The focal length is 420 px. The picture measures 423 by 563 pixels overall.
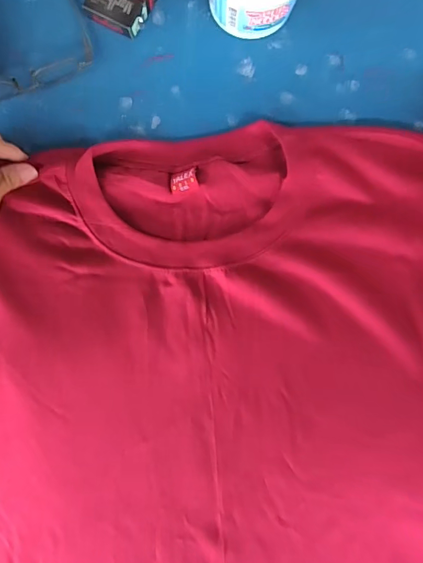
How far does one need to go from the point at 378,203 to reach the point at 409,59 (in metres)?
0.15

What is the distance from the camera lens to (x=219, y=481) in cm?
34.7

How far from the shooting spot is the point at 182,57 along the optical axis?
1.244ft

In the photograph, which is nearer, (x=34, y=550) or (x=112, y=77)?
(x=34, y=550)

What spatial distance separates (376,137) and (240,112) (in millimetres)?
124

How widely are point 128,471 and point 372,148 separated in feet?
1.14

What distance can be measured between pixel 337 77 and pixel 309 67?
0.03 meters

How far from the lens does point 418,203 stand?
14.73 inches

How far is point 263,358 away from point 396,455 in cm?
12.8

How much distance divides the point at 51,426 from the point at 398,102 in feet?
1.38

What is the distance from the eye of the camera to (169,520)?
1.123 ft

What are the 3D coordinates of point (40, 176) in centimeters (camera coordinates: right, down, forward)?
(-15.2, -9.4, 35.4)

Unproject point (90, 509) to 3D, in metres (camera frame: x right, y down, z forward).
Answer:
(-0.098, 0.181, 0.338)

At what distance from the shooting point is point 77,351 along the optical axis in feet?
1.14

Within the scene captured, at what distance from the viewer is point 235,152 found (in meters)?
0.37

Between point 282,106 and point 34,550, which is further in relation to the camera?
point 282,106

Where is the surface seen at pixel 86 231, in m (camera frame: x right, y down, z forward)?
(-0.110, -0.045, 0.357)

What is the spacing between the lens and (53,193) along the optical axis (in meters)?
0.35

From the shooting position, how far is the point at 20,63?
14.40 inches

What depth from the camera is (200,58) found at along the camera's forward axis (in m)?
0.38
